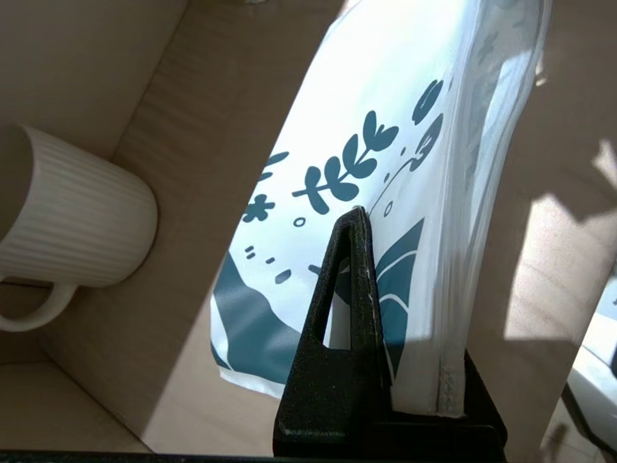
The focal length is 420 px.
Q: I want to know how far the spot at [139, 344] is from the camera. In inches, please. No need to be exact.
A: 12 in
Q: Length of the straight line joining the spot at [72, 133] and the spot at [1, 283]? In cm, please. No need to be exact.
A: 12 cm
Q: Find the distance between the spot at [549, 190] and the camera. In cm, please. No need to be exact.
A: 21 cm
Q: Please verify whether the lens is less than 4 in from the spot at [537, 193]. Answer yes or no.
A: no
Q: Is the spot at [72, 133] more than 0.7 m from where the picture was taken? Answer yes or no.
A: no
